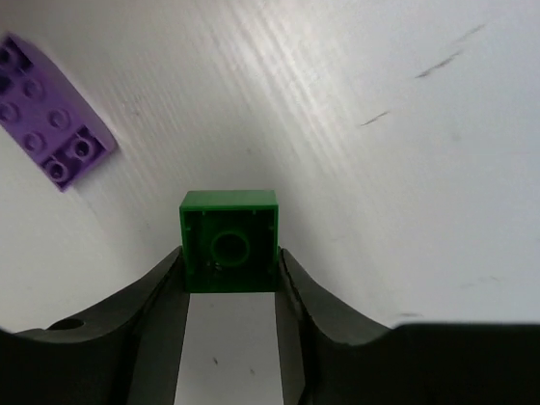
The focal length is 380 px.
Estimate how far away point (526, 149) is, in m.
0.181
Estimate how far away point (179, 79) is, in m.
0.177
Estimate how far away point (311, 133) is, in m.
0.181
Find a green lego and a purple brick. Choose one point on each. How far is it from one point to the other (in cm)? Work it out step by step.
Green lego: at (230, 247), depth ~ 13.8 cm
Purple brick: at (15, 81), depth ~ 16.3 cm
Difference across the image ~ 11.8 cm
Depth difference = 16.3 - 13.8 = 2.5 cm
Straight-line distance = sqrt(difference across the image**2 + depth difference**2) = sqrt(11.8**2 + 2.5**2) = 12.1 cm
